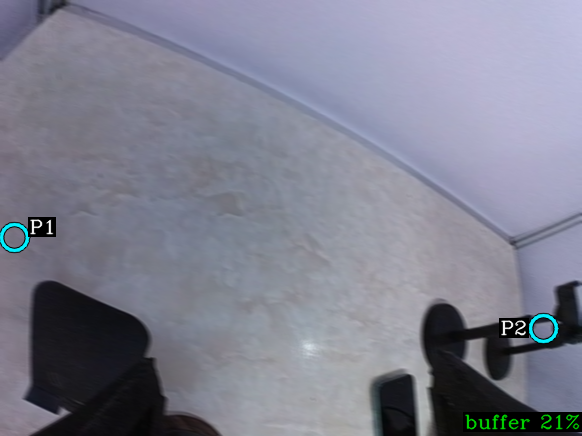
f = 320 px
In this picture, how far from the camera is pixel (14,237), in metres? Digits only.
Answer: 0.208
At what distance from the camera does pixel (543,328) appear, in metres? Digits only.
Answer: 0.625
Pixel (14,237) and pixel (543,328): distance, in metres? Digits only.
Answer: 1.028
